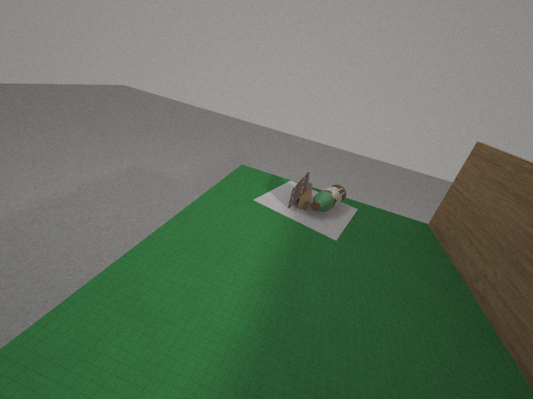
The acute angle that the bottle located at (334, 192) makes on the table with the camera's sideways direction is 54 deg.
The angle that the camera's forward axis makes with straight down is 64 deg.
